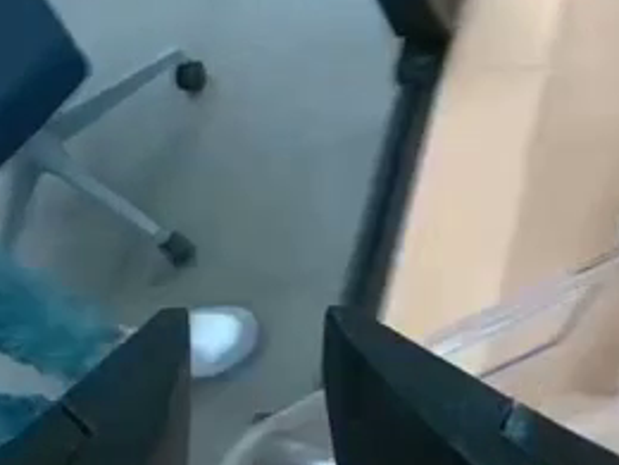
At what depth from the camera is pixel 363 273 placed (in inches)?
13.90

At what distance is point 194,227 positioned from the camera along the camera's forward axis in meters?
1.428

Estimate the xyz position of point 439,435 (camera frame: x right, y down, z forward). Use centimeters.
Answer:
(1.1, 1.8, 7.2)

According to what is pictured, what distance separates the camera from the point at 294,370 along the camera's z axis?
1.248 m

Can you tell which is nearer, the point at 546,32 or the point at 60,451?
the point at 60,451

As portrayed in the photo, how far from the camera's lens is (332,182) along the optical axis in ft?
4.445

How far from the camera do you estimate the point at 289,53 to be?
1.504 m

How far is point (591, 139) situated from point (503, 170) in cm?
3.6

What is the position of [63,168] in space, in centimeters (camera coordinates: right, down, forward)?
(-45.9, -11.9, 137.7)

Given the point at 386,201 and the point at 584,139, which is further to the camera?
the point at 386,201

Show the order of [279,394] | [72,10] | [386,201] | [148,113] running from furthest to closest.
[72,10] → [148,113] → [279,394] → [386,201]

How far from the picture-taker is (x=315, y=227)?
1333mm

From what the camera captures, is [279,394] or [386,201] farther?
[279,394]

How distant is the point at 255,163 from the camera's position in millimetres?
1430

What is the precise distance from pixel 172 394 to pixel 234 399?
1217 millimetres

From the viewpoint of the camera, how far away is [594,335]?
1.015ft

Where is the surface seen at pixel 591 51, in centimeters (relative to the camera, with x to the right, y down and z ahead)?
(12.0, -7.9, 35.5)

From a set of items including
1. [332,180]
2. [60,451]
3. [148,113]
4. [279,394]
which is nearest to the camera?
[60,451]

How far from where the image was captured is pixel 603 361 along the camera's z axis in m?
0.305

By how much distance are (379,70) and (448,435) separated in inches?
54.15

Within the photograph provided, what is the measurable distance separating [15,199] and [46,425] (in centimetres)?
152.1

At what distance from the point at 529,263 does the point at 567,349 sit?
0.122ft

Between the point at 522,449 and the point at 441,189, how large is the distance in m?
0.291
